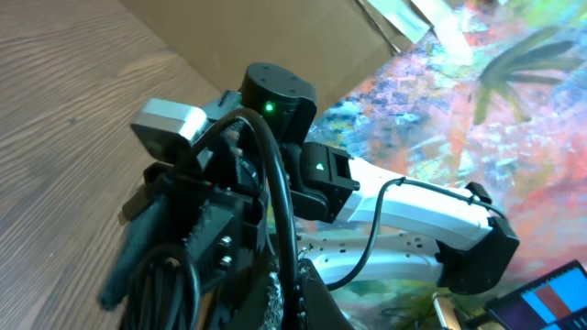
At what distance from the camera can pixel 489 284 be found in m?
0.372

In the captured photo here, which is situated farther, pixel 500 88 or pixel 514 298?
pixel 514 298

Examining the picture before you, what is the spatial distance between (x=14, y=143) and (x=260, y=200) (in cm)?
39.2

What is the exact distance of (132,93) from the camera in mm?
606

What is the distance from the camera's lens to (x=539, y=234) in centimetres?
110.1

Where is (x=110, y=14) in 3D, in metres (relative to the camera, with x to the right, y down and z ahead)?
(-0.434, -0.358, 0.697)

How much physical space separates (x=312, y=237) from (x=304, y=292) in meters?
0.375

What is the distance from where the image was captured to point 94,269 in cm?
38.1

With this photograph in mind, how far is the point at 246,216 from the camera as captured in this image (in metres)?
0.221

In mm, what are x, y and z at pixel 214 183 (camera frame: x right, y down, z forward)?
(-58, 13, 217)

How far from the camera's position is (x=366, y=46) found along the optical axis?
783mm

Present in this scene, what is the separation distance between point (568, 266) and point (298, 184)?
3.451 feet

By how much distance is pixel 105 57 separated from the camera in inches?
23.95

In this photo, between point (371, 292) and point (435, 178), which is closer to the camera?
point (435, 178)

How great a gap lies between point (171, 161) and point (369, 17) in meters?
0.709

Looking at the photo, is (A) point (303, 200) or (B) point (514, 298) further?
(B) point (514, 298)

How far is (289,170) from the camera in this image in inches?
11.24
